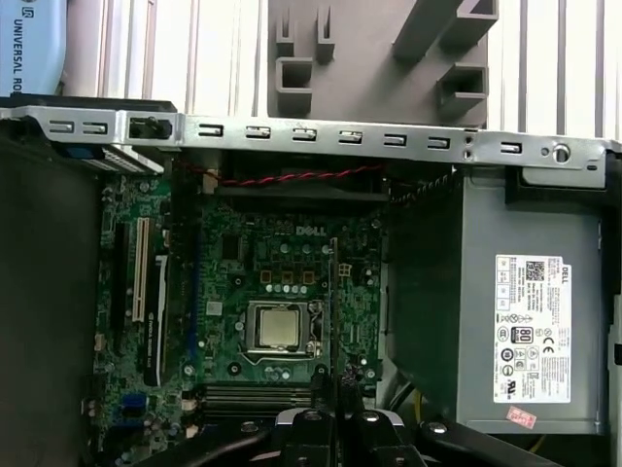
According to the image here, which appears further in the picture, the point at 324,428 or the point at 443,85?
the point at 443,85

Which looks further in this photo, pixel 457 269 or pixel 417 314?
pixel 417 314

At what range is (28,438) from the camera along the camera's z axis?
251 millimetres

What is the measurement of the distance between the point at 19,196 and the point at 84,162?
0.061 metres

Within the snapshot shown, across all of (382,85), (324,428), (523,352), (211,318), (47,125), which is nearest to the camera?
(324,428)

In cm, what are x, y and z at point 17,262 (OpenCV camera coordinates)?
(-18.0, 1.4, 23.4)

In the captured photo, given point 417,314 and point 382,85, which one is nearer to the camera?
point 417,314

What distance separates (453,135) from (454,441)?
0.459 ft

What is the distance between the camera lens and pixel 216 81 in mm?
352

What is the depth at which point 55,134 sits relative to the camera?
6.96 inches

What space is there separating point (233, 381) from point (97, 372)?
0.115 meters

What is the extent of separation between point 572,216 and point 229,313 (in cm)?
25.8

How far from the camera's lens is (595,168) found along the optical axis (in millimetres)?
194

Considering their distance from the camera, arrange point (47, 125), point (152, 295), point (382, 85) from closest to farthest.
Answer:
point (47, 125) → point (152, 295) → point (382, 85)

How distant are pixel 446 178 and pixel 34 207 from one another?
26.2 cm

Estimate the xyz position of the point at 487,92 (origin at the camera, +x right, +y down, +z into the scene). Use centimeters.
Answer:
(15.0, -12.3, 32.2)

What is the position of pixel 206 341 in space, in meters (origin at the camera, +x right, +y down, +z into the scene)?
(-0.089, 0.089, 0.330)

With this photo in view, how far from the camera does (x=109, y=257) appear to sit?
32.6 cm

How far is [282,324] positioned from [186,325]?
7.9 centimetres

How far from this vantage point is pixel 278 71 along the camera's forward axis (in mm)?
315

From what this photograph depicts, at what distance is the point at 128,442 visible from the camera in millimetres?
319

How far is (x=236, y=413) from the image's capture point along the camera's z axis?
0.326m

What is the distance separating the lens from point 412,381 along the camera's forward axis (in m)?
0.272
